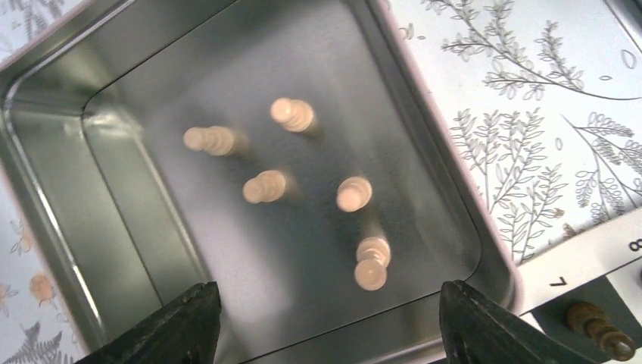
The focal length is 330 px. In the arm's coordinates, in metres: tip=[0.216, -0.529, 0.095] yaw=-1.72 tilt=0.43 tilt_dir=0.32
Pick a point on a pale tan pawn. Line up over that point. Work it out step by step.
Pale tan pawn: pixel (373, 250)
Spot straight below the gripper: (359, 238)
Gap right in the image ≈ 0.009 m
Gap up in the image ≈ -0.004 m
Image right, in the arm's axes = (cos(yaw), sin(yaw)) = (cos(-1.72), sin(-1.72)) = (-0.149, -0.989)
Image up, in the arm's axes = (-sin(yaw), cos(yaw)) = (0.989, -0.149)
Move = gap right × image right + gap up × image up = 0.009 × (-0.149, -0.989) + (-0.004) × (0.989, -0.149) = (-0.005, -0.008) m
New position = tip + move = (0.216, -0.529) + (-0.005, -0.008) = (0.211, -0.537) m
Distance to move = √((-0.005)² + (-0.008)²) = 0.009 m
Lined up before moving (within 0.02 m)? 0.009 < 0.02, so yes
